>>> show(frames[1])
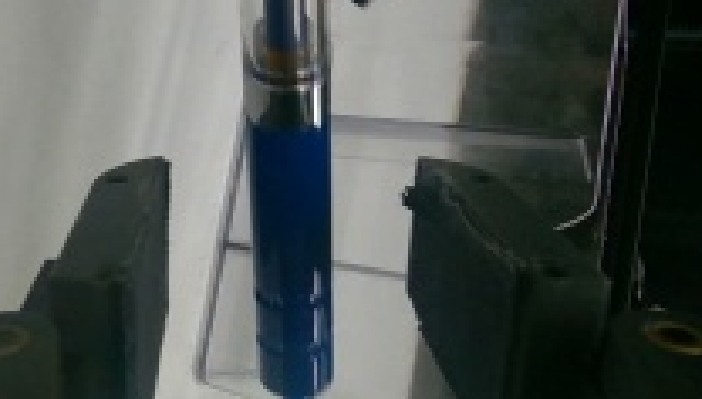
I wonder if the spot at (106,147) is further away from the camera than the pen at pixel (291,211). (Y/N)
Y

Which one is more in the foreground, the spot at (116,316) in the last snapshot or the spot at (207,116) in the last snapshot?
the spot at (116,316) in the last snapshot

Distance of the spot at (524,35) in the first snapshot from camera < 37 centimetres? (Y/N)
Y

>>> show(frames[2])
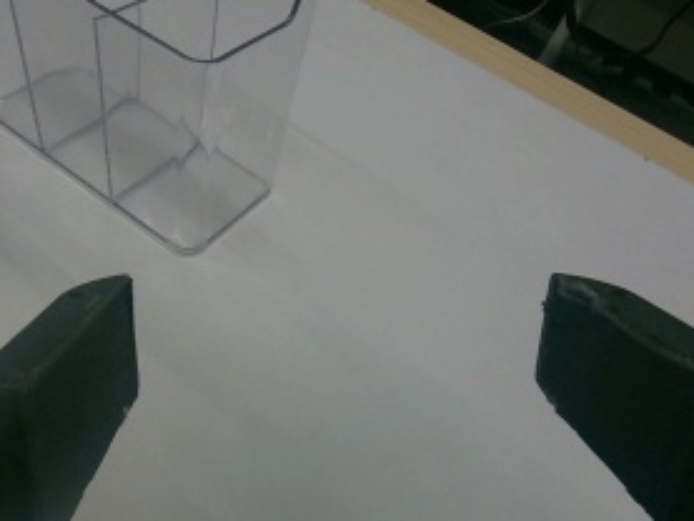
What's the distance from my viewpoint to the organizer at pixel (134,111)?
17.3 centimetres

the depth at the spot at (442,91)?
33.9 centimetres

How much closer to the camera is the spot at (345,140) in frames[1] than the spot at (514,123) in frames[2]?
12.4 centimetres

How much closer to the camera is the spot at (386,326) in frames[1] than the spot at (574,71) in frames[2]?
145.7 centimetres

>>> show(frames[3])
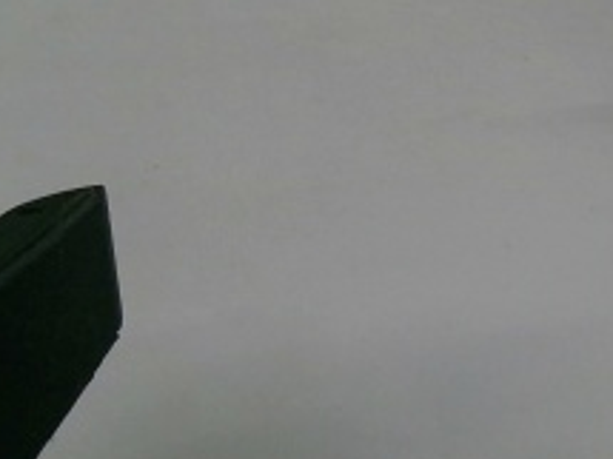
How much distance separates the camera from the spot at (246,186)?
23.1 centimetres

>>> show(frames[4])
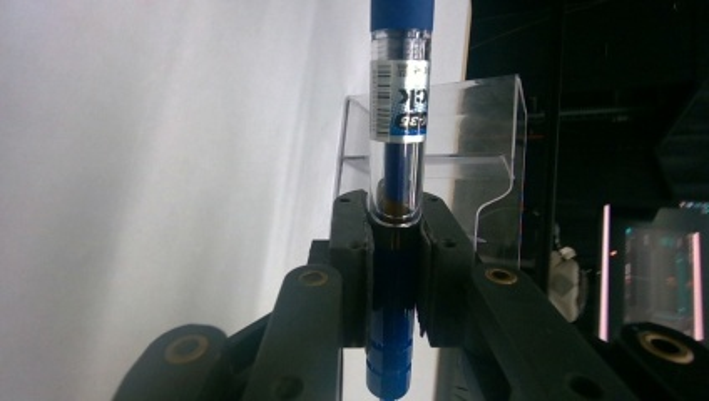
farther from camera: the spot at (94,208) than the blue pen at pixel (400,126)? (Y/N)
Y

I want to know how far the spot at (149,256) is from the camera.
12.5 centimetres

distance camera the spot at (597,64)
185.5 centimetres

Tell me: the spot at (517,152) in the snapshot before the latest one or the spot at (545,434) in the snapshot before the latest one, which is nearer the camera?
the spot at (545,434) in the snapshot before the latest one

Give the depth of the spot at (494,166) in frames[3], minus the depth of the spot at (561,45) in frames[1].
5.6 centimetres

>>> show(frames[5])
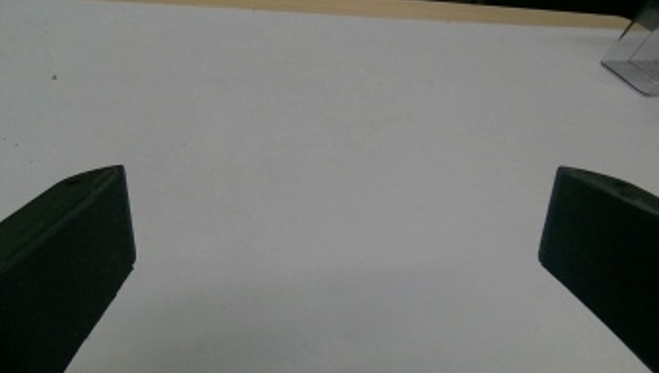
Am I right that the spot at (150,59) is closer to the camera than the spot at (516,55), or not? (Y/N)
Y

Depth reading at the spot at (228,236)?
19.4 centimetres

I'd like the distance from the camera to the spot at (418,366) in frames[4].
37.3 centimetres

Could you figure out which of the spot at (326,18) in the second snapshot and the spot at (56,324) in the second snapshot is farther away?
the spot at (326,18) in the second snapshot

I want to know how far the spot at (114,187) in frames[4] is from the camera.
11.4 centimetres

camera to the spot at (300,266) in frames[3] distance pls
20.8 centimetres

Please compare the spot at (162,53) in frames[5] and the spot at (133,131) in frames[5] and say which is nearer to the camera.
the spot at (133,131) in frames[5]

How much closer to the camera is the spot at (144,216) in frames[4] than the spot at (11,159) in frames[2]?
9.6 centimetres

